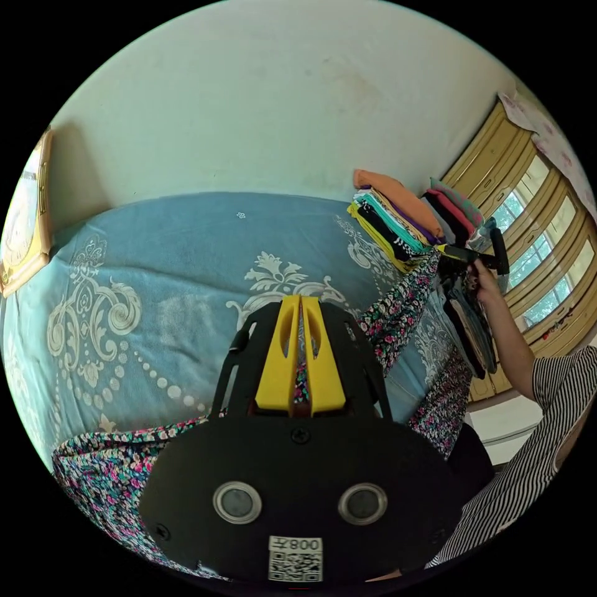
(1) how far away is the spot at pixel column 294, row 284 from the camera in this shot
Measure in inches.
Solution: 14.3 inches.
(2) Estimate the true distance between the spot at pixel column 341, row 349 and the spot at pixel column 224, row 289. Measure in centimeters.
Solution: 26.6 centimeters.
